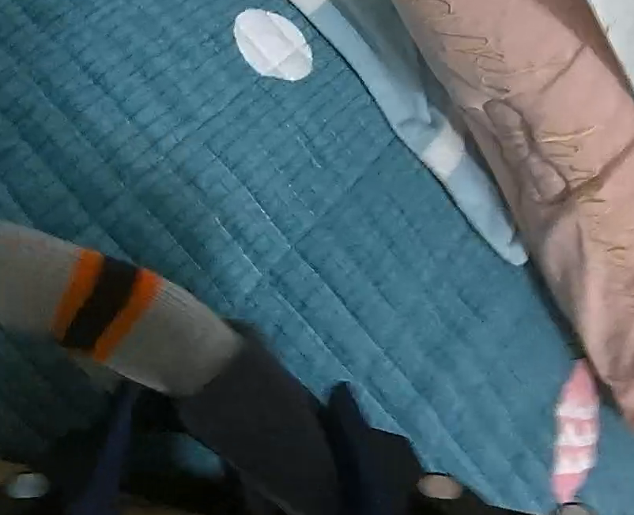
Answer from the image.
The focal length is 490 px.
Find the grey striped cuff and give the pixel. Don't guess: give "unknown" if it isn't shown.
(107, 310)
